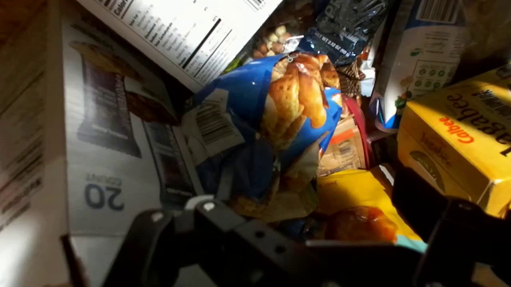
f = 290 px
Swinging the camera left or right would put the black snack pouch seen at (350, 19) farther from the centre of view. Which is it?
left
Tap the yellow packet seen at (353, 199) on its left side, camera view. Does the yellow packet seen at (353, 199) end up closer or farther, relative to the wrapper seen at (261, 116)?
farther
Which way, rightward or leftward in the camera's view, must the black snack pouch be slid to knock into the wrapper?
leftward
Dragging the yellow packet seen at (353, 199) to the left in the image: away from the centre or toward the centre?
toward the centre
